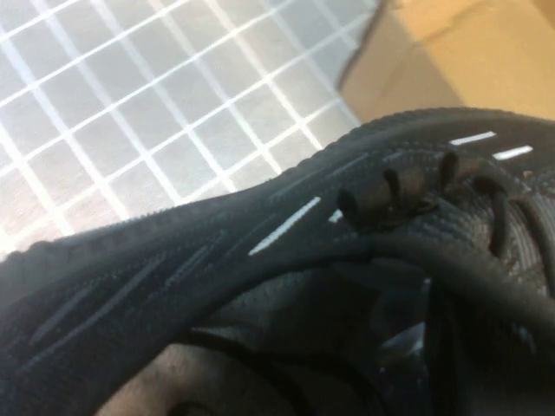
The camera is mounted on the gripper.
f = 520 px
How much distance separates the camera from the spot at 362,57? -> Around 376mm.
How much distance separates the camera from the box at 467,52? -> Around 419mm.
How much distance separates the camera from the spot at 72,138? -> Around 413mm.
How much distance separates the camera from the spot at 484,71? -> Around 418mm.
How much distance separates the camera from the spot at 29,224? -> Around 394mm.
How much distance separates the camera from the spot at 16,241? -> Around 390mm.
